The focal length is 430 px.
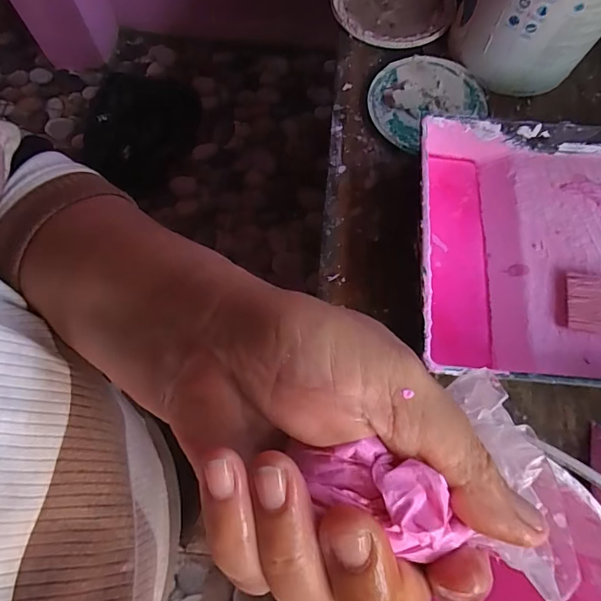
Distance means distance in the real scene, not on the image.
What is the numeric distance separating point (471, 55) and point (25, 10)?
1.184m

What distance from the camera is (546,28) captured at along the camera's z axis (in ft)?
1.474

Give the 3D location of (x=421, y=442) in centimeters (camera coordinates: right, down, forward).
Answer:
(3.3, 3.8, 12.7)

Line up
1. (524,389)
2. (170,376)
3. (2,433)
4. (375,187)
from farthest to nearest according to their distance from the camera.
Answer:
(375,187)
(524,389)
(2,433)
(170,376)

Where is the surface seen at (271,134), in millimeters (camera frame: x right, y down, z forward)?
(-86, -496, 1202)

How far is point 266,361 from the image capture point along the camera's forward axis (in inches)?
5.02

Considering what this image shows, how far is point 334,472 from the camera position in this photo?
129 millimetres

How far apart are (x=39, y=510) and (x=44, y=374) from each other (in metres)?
0.055

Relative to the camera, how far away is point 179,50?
1.225 metres

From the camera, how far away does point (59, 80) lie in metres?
1.199

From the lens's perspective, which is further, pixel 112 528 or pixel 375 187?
pixel 375 187

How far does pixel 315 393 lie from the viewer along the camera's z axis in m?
0.122

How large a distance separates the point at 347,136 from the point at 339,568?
498mm

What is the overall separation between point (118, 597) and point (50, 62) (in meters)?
1.447

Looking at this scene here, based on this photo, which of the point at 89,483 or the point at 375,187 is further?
the point at 375,187

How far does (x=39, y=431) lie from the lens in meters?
0.184

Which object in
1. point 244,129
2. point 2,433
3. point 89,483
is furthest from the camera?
point 244,129

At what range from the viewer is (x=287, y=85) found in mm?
1368

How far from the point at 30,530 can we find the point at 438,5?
0.712 m

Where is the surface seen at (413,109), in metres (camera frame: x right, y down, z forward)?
(0.142, -0.245, 0.520)

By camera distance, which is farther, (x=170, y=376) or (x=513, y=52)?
(x=513, y=52)

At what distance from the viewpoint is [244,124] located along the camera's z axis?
1226mm

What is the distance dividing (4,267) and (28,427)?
0.078 meters
